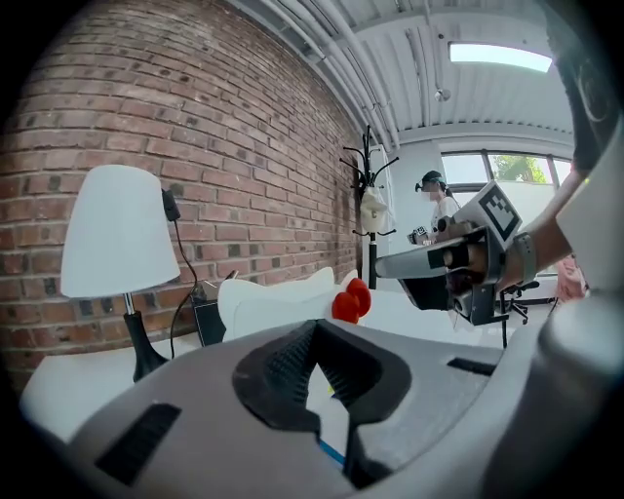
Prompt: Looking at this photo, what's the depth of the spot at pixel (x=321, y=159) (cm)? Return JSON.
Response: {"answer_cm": 88.4}

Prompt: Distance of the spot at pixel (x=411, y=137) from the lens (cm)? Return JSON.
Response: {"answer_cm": 182.7}

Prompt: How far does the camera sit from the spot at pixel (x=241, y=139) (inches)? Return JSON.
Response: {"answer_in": 17.5}

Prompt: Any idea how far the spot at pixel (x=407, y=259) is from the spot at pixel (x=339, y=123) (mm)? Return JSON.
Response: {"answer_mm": 1599}

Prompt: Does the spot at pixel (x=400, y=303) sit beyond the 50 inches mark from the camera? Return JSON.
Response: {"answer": false}

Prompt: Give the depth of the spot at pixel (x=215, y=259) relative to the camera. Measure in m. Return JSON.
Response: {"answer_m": 0.408}

